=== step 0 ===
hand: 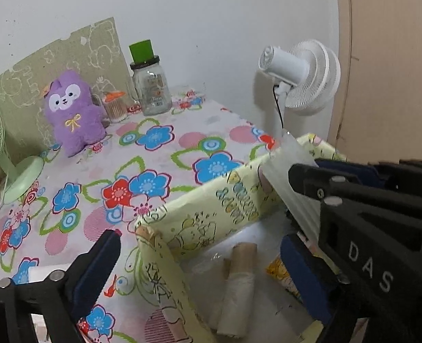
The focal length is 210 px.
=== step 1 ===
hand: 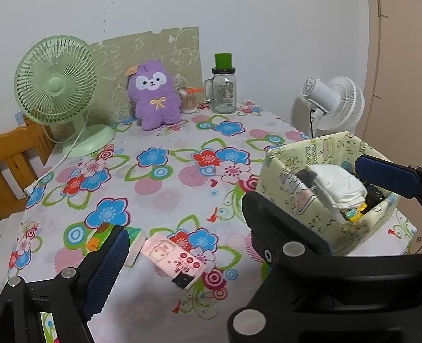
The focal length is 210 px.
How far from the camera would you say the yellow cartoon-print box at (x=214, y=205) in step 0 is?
0.178 m.
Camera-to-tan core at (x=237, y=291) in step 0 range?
0.169 m, roughly.
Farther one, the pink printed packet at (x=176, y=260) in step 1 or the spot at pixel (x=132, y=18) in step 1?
I think the spot at pixel (x=132, y=18) in step 1.
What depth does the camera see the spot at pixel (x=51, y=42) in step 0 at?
Looks like 0.354 m.
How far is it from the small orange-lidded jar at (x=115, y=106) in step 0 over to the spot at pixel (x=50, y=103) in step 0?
Approximately 0.177 m.
